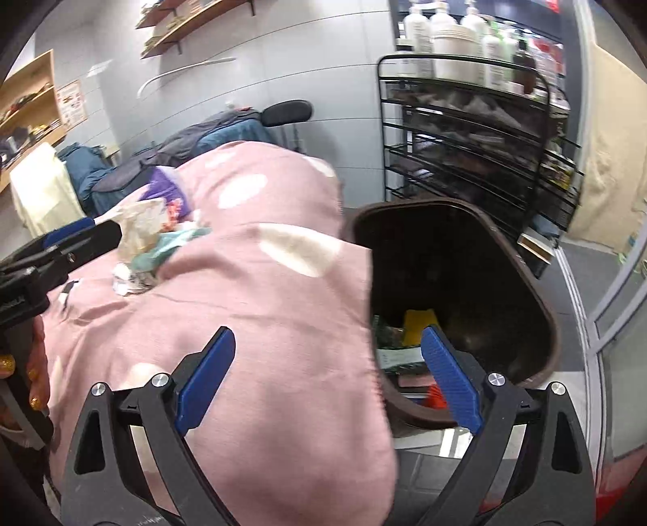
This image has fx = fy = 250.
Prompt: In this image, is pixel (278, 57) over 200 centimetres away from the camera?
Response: No

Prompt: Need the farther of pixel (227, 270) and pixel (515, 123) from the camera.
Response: Pixel (515, 123)

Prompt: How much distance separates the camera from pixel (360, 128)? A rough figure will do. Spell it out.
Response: One hundred eighteen centimetres

